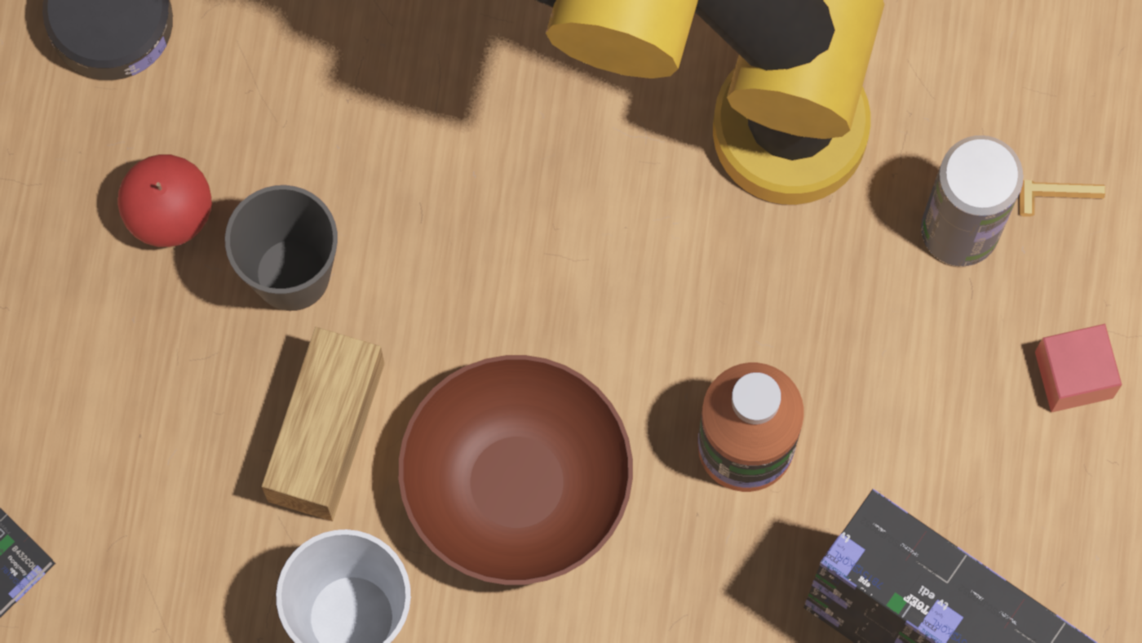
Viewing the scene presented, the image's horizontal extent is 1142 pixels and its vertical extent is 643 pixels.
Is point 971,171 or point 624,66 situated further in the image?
point 971,171

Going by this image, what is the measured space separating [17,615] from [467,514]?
0.988ft

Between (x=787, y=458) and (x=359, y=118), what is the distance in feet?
1.244

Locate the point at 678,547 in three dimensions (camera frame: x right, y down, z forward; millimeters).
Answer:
(70, 148, 2336)

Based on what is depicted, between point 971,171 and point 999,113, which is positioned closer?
point 971,171

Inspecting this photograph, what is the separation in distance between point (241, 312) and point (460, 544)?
0.219 meters

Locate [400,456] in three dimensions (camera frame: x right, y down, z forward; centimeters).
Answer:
(-11.1, 8.7, 230.3)

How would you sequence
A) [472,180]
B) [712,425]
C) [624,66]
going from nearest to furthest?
[624,66] < [712,425] < [472,180]

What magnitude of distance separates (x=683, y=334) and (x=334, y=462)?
253 mm

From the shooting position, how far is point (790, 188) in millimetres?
2360

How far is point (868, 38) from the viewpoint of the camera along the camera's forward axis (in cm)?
222.1

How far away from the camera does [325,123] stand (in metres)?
2.407

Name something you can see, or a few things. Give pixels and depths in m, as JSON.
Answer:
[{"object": "cup", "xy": [283, 246], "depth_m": 2.382}, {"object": "block", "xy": [324, 423], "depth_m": 2.304}]

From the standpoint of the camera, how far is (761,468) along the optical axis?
2275 millimetres

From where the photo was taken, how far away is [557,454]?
2.347 m

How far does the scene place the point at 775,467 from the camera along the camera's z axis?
228.7cm

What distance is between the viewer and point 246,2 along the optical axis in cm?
242.8

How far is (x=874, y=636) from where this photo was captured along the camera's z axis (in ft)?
7.414
